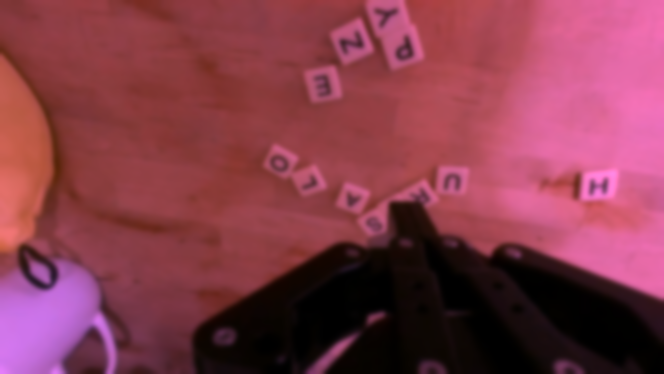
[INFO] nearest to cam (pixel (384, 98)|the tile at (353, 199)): Pixel (384, 98).
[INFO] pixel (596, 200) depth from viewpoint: 24 cm.
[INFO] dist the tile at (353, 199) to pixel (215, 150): 10 cm.
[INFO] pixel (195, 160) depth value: 26 cm.
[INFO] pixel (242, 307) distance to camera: 10 cm.
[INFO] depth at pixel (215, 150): 26 cm.
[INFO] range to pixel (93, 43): 23 cm.
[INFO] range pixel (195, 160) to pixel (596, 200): 26 cm.
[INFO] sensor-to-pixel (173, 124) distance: 25 cm.
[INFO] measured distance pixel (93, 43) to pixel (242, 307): 22 cm.
